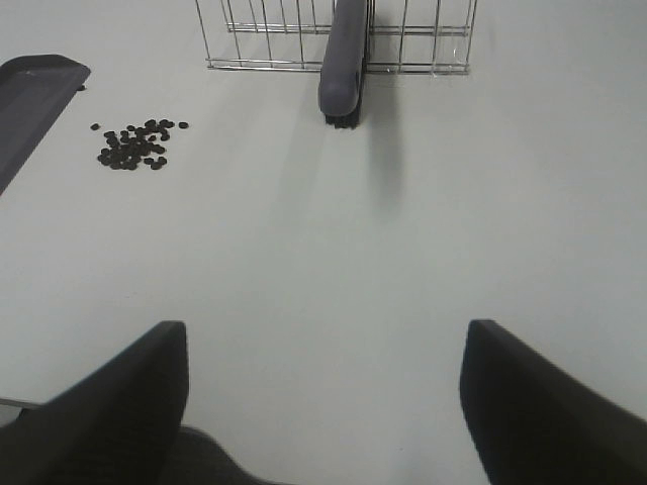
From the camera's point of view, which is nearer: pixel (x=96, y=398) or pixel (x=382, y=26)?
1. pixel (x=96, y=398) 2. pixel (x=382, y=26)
1. pixel (x=96, y=398)
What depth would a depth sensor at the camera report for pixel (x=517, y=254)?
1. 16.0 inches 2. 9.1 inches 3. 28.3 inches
1. 16.0 inches
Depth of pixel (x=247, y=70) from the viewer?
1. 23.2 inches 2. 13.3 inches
1. 23.2 inches
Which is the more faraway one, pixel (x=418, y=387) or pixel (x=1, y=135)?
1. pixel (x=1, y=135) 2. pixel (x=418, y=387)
1. pixel (x=1, y=135)
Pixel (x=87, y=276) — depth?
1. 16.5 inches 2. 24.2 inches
1. 16.5 inches
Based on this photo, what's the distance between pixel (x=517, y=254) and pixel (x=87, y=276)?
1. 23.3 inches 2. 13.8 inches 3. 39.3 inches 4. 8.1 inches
2. 13.8 inches
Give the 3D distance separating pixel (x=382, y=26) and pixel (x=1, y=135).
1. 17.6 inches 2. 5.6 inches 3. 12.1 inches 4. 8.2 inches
1. 17.6 inches
